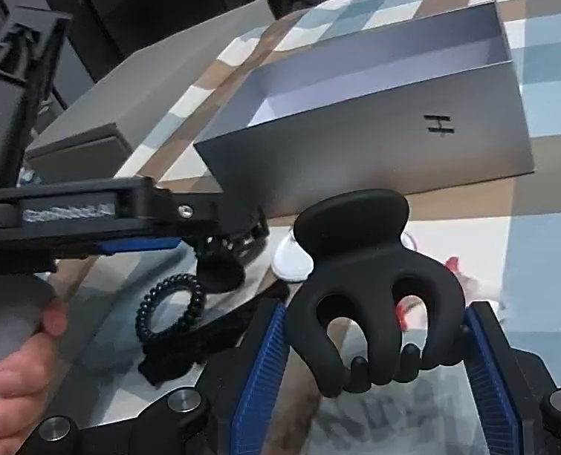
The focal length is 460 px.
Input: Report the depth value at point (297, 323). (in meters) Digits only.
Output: 0.114
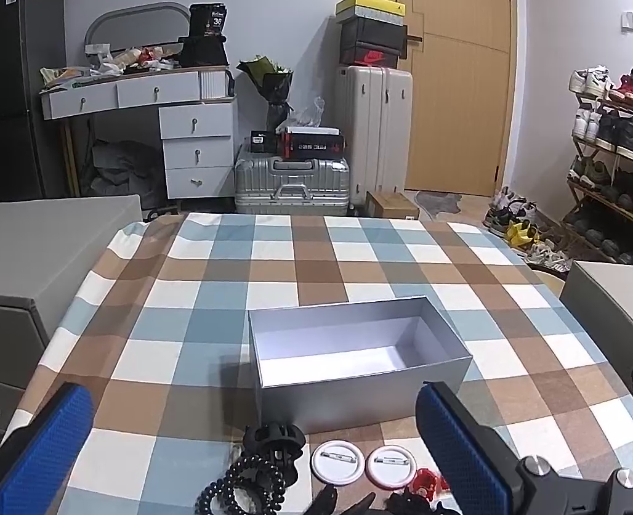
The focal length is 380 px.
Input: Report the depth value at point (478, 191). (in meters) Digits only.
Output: 2.425
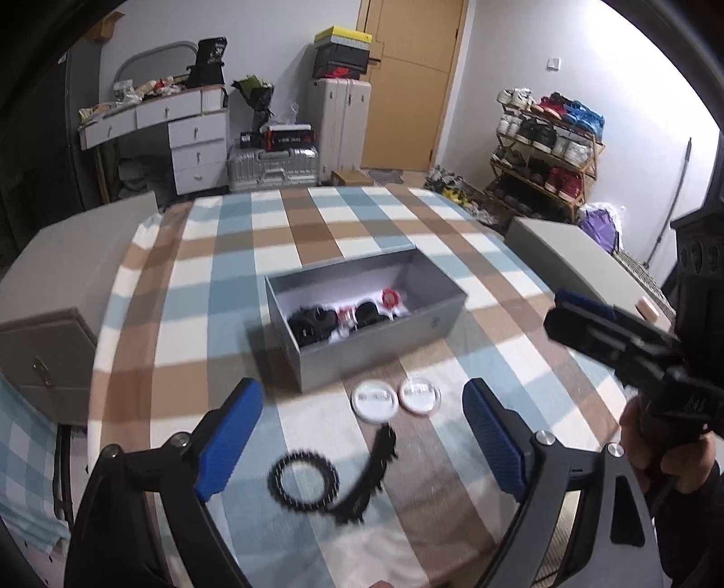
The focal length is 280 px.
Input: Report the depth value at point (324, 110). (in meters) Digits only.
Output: 1.249
